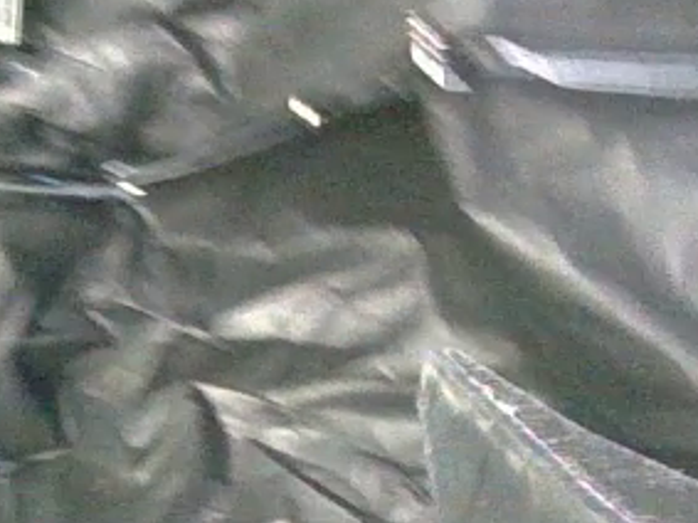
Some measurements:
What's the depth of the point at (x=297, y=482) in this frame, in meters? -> Estimated at 0.245 m.
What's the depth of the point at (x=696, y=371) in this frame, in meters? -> Estimated at 0.223 m.
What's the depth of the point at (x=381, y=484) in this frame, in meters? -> Estimated at 0.239 m.
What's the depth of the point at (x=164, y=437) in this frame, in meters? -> Estimated at 0.259 m.
